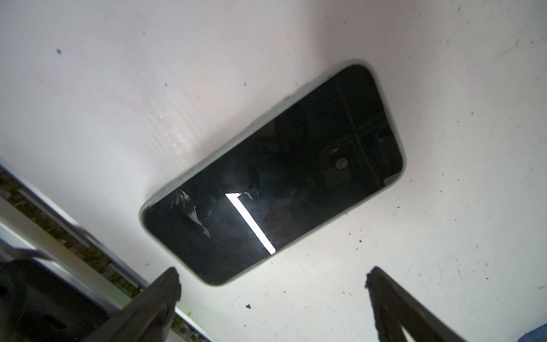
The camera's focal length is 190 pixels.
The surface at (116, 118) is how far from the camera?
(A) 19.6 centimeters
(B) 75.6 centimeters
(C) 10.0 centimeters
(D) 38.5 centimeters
C

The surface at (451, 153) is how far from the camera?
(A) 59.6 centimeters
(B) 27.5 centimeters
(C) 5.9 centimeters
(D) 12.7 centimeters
D

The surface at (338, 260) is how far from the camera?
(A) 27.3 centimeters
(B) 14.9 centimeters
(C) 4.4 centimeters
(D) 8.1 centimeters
B

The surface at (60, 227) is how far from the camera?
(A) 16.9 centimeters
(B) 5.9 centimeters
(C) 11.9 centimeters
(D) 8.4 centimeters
C

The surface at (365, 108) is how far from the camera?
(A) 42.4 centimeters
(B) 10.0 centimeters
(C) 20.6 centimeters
B

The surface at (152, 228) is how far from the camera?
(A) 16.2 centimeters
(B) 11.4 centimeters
B

